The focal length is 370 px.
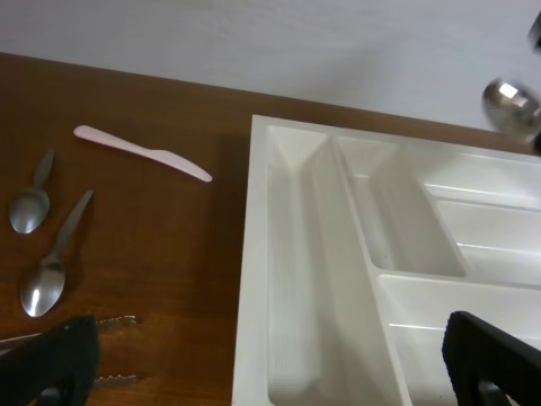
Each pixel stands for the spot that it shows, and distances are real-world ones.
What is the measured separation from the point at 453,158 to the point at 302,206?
19.9 cm

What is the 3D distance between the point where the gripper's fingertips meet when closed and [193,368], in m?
0.170

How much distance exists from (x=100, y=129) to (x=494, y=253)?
1.516ft

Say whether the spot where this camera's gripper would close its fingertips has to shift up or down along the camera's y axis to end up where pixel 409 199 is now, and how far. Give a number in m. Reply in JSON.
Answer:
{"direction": "up", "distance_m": 0.038}

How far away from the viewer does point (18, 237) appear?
299 millimetres

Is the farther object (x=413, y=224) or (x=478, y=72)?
(x=478, y=72)

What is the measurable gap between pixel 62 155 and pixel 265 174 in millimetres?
225

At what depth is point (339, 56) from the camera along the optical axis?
565mm

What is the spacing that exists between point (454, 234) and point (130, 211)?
323mm

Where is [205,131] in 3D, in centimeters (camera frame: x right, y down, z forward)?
(-8.3, -9.2, 47.4)

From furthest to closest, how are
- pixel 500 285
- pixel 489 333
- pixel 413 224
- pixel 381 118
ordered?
pixel 381 118 → pixel 413 224 → pixel 500 285 → pixel 489 333

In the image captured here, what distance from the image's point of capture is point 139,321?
10.18 inches

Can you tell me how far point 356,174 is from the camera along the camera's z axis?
0.445 meters

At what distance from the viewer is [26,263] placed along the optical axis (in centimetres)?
28.1

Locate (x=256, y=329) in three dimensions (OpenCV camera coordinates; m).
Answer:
(-0.008, 0.072, 0.208)

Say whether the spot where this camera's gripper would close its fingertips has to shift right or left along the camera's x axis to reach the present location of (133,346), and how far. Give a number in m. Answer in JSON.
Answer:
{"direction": "left", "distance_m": 0.092}

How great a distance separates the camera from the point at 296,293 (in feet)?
0.993

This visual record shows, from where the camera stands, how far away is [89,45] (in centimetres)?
55.2

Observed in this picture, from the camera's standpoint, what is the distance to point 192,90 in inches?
22.02

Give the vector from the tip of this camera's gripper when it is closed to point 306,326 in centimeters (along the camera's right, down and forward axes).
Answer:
(2.7, 6.0, 18.4)

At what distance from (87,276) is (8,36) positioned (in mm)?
473

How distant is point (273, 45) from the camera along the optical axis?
0.555m

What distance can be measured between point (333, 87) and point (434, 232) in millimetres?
344

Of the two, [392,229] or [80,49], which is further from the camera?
[80,49]

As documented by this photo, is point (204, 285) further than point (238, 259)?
No

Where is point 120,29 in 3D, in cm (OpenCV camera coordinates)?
(-22.2, -25.6, 54.0)

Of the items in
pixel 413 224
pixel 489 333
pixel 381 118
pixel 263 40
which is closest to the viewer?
pixel 489 333
